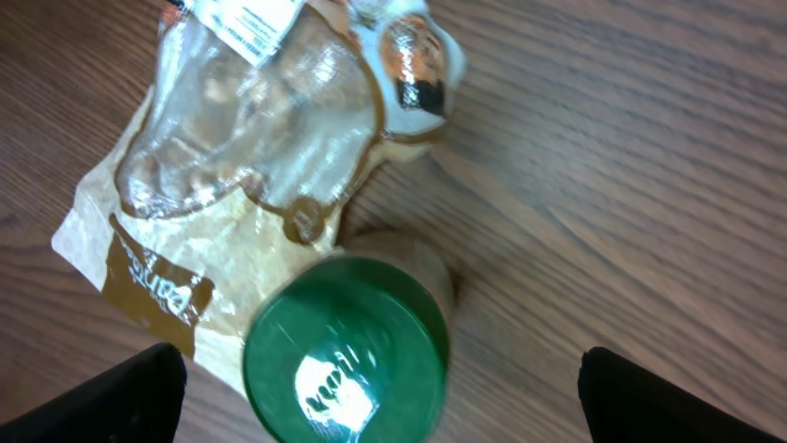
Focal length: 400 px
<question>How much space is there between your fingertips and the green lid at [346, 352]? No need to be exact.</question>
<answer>roughly 3 cm</answer>
